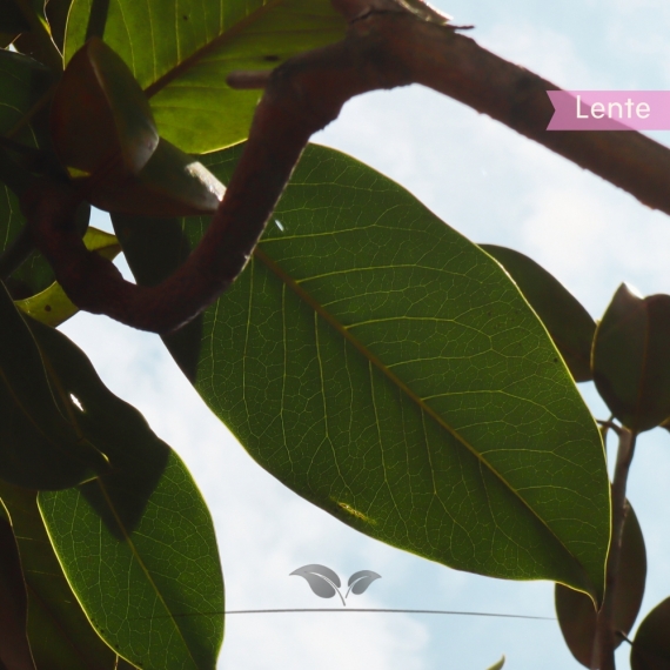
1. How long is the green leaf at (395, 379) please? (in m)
0.165 m
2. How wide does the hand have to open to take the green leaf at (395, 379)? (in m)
0.083 m
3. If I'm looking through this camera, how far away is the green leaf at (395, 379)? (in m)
0.306 m
